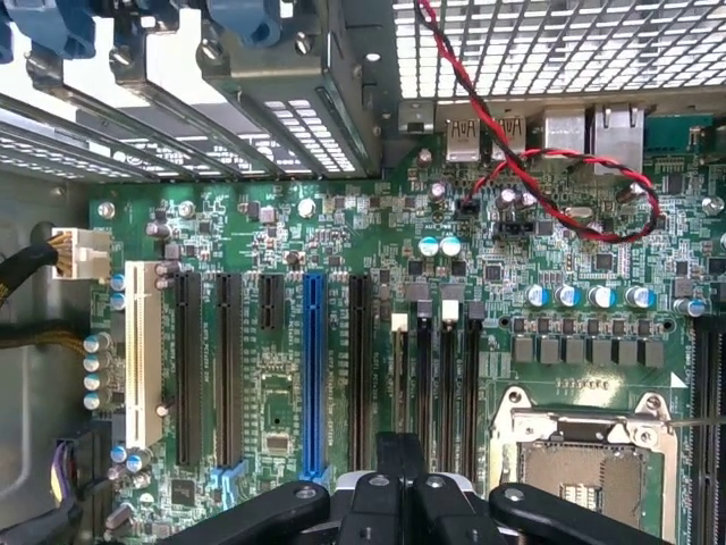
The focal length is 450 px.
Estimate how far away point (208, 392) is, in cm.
21.3
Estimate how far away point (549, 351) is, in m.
0.186
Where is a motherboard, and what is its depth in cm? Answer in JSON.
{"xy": [278, 323], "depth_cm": 20.1}
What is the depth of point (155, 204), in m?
0.214
